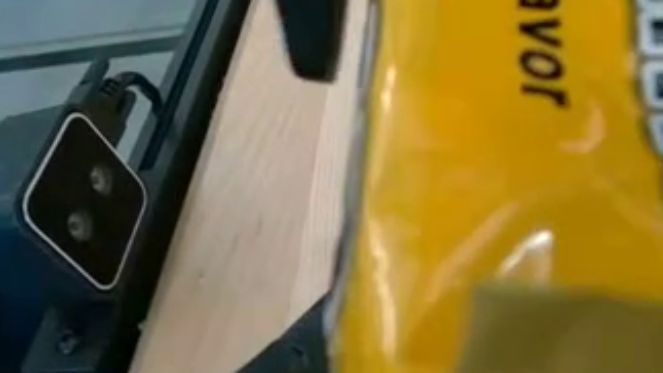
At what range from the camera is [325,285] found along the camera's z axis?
0.210m

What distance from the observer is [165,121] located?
28.3 cm

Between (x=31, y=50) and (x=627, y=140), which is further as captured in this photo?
(x=31, y=50)

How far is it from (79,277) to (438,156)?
0.164 meters

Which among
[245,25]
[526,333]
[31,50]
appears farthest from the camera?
[31,50]

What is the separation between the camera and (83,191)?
20.6 cm

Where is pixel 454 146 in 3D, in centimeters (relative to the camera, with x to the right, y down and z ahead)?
(1.1, -0.4, 6.0)

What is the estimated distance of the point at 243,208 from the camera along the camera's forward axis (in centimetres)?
24.3

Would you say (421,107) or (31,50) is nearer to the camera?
(421,107)

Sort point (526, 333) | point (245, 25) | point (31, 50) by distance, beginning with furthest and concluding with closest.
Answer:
point (31, 50), point (245, 25), point (526, 333)

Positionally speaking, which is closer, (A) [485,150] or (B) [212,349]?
(A) [485,150]

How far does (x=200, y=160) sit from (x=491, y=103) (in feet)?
0.711

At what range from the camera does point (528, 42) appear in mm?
61

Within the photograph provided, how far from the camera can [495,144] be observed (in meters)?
0.059

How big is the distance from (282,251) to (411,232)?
0.169 m

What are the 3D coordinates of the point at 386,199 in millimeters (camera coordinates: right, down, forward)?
(5, 1, 60)

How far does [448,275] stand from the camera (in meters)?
0.056

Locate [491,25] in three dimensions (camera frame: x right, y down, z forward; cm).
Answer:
(1.6, -1.6, 6.3)

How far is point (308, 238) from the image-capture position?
22.5 cm

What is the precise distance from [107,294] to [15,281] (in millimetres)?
25

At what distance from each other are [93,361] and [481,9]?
180mm

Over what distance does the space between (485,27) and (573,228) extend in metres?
0.022

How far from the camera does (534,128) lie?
0.058 metres
